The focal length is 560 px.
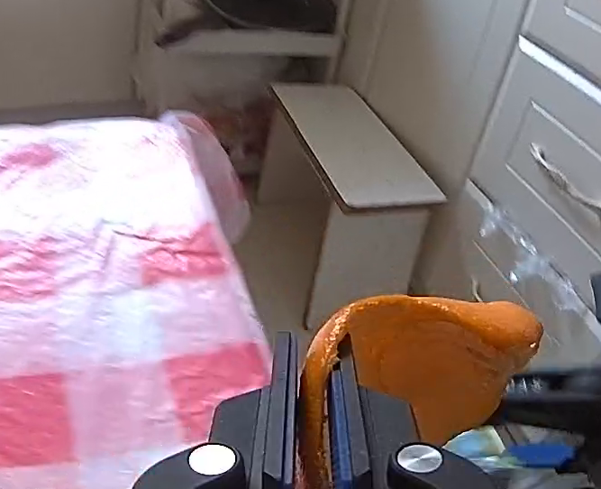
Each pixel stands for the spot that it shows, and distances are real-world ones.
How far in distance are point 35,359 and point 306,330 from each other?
2.138ft

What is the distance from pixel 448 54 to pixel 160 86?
0.539 m

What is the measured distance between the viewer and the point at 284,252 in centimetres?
104.0

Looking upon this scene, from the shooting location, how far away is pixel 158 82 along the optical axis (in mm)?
1002

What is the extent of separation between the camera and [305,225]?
3.656 feet

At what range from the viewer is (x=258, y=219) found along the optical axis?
1.098 metres

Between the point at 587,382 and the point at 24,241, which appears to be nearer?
the point at 587,382

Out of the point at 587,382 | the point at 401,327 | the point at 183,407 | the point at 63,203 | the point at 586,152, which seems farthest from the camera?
the point at 586,152

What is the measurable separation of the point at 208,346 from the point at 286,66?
874mm

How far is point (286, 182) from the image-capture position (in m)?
1.101

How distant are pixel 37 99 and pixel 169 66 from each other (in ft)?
1.229

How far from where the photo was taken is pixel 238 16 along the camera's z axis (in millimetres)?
979

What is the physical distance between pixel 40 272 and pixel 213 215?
13.4cm

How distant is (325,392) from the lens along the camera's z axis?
0.106 meters

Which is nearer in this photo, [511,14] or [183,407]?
[183,407]

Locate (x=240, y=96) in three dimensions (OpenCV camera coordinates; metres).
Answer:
(-0.122, -0.295, 1.082)

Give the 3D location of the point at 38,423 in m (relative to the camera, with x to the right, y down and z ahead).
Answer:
(-0.132, 0.092, 0.249)

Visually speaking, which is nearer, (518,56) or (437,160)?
(518,56)

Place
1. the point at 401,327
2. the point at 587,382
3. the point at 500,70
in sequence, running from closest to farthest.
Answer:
1. the point at 401,327
2. the point at 587,382
3. the point at 500,70

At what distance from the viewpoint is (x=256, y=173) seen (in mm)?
1165

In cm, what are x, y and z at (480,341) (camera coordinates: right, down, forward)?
(4.8, 2.6, 14.1)

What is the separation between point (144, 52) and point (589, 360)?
3.258 ft

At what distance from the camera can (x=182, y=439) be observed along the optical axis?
26.0 centimetres
